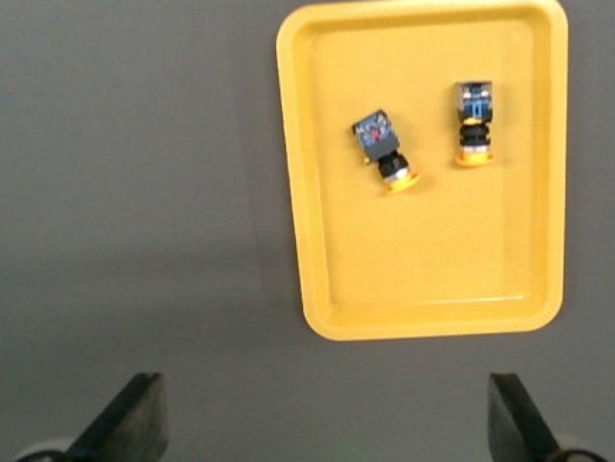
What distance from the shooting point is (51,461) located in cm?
11.4

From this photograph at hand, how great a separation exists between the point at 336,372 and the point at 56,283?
0.324m

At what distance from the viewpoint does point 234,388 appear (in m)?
0.645

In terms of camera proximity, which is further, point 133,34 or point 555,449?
point 133,34

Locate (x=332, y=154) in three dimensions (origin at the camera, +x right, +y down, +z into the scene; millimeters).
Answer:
(26, -77, 550)

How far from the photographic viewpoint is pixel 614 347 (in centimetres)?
57.9

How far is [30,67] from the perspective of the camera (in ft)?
1.842

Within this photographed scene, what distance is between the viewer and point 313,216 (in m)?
0.557

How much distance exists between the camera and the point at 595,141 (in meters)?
0.517

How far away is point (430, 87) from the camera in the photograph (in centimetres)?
51.9

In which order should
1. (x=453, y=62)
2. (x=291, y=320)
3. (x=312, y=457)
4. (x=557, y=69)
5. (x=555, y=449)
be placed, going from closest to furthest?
(x=555, y=449), (x=557, y=69), (x=453, y=62), (x=291, y=320), (x=312, y=457)

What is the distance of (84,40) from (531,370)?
0.579 metres

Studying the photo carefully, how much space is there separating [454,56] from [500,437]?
440 mm

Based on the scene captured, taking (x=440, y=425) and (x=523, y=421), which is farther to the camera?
(x=440, y=425)

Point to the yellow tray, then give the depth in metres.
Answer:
[461,255], 0.568 metres

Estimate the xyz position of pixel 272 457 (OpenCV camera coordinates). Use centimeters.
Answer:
(-4.0, 26.5, 66.8)

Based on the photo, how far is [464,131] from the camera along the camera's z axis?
496 millimetres

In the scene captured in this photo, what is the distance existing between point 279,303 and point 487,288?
22.3 centimetres
